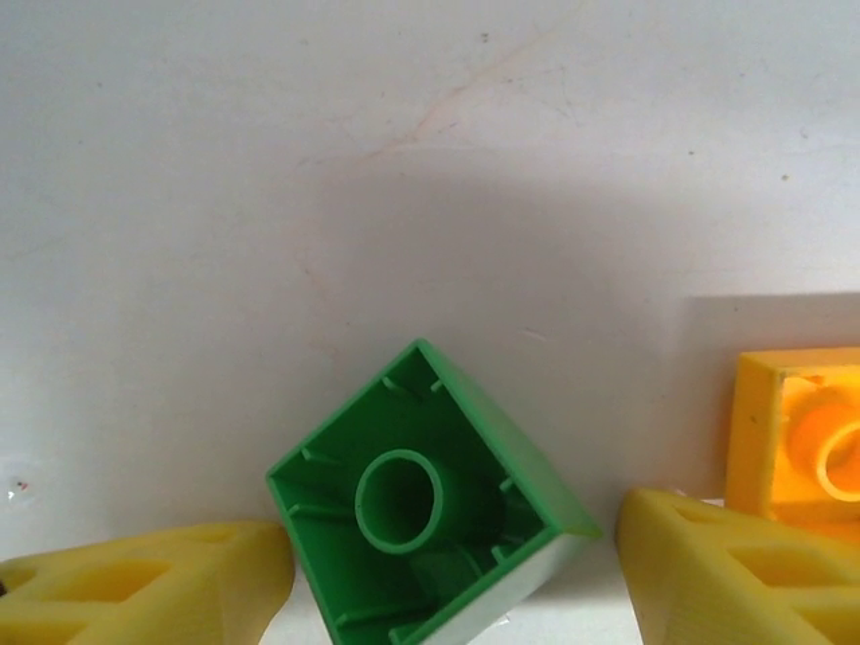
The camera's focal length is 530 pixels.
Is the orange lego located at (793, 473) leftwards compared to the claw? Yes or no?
no

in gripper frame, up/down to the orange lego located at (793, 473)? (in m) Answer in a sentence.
The up/down offset of the orange lego located at (793, 473) from the tool axis, in the tool frame, is 0.015 m up.

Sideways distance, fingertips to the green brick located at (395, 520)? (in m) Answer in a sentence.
To line the gripper up with the green brick, it needs to move 0.007 m left.

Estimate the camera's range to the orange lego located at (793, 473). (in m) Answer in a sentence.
The z-distance from the camera to the orange lego located at (793, 473) is 0.082 m.

